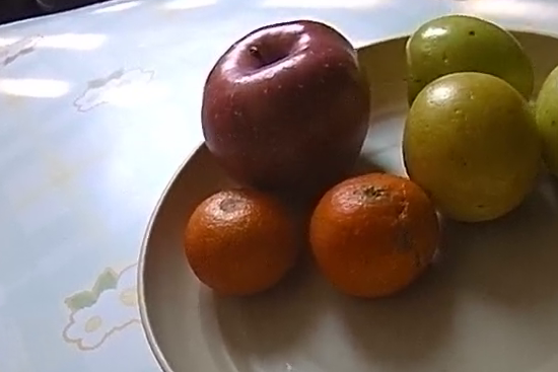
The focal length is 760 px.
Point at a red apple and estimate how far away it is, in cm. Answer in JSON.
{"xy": [285, 98], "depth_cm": 24.4}
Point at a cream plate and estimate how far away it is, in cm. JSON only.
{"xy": [528, 342], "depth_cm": 20.5}
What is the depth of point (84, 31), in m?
0.49
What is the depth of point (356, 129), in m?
0.25
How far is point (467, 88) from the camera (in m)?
0.22
